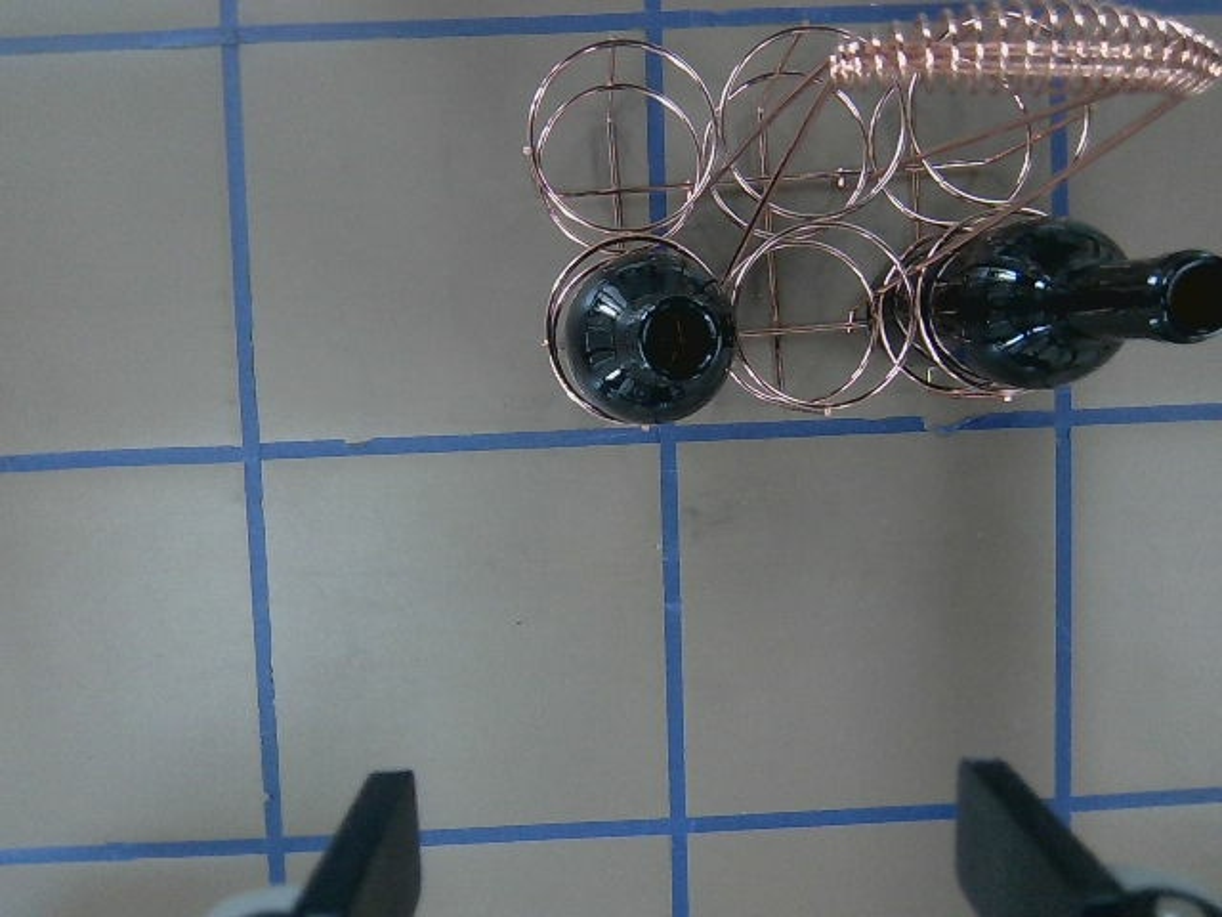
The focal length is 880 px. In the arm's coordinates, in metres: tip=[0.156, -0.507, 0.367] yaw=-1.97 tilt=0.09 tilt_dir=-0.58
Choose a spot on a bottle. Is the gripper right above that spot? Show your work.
Bottle: at (652, 319)
Where the gripper would land: (628, 551)
Gap right in the picture ~ 0.002 m
Gap up in the picture ~ 0.100 m
Picture right, in the arm's axes = (cos(yaw), sin(yaw)) = (cos(-1.97), sin(-1.97)) = (-0.389, -0.921)
Picture up, in the arm's axes = (-sin(yaw), cos(yaw)) = (0.921, -0.389)
Move = gap right * picture right + gap up * picture up = 0.002 * (-0.389, -0.921) + 0.100 * (0.921, -0.389) = (0.091, -0.041) m
New position = tip + move = (0.156, -0.507) + (0.091, -0.041) = (0.247, -0.548) m
Distance to move = sqrt(0.091**2 + (-0.041)**2) = 0.100 m
Lined up (within 0.02 m)? 0.100 >= 0.02, so no
